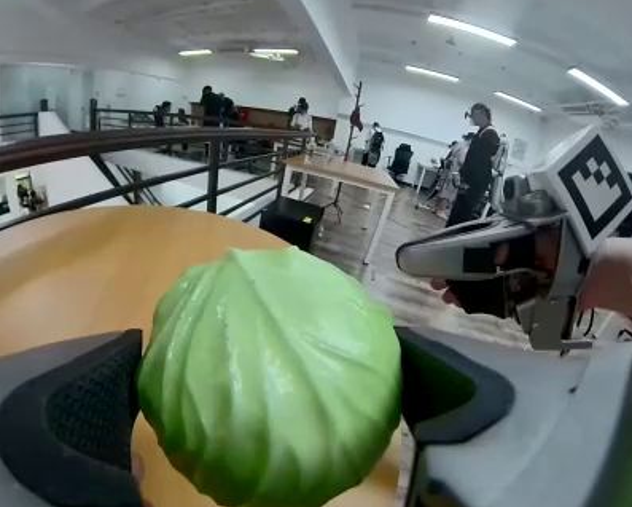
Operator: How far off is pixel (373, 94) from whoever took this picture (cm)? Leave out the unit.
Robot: 593
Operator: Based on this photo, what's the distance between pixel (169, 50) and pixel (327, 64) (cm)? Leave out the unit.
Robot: 609
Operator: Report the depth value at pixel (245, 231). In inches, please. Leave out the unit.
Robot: 28
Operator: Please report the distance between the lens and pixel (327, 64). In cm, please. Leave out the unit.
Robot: 327
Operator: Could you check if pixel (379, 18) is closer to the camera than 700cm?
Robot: Yes
